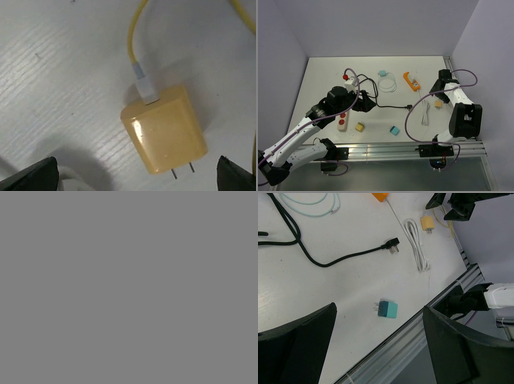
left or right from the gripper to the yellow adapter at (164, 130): right
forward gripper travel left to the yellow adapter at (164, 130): 35 millimeters
